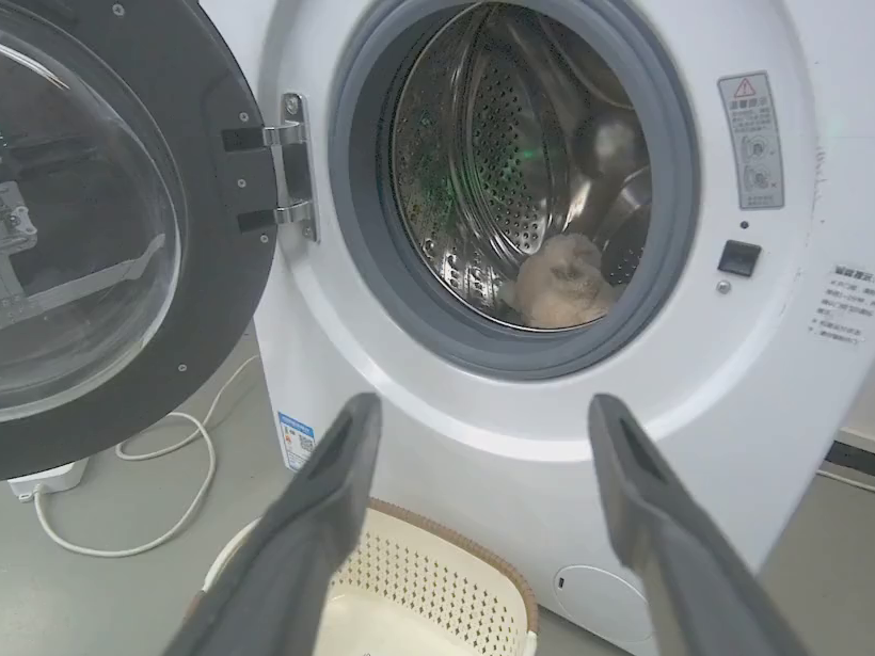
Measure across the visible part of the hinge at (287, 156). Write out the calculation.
Actual span ≈ 11.6 cm
Edges: (282, 99), (293, 224)
Span in pixels = √((293 − 282)² + (224 − 99)²) = 125 px
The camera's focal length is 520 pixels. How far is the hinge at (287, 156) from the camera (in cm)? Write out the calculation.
Depth = focal length × actual span / span in pixels = 520 × 11.6 / 125 = 48.3 cm
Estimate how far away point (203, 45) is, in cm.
40.4
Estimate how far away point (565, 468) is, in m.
0.497
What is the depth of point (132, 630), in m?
0.605
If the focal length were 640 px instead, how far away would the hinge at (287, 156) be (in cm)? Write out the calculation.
Depth = focal length × actual span / span in pixels = 640 × 11.6 / 125 = 59.4 cm
